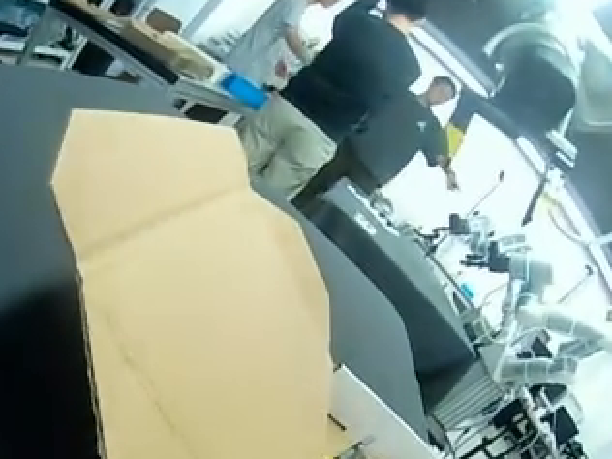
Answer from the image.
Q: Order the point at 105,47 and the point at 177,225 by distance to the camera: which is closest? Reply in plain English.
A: The point at 177,225 is closer.
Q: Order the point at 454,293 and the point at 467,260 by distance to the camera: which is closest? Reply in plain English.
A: The point at 467,260 is closer.
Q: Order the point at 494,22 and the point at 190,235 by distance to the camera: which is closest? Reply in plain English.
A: The point at 190,235 is closer.
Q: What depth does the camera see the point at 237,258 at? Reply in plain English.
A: I'd say 0.6 feet.
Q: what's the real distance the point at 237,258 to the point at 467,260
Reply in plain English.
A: Estimated: 4.9 feet.
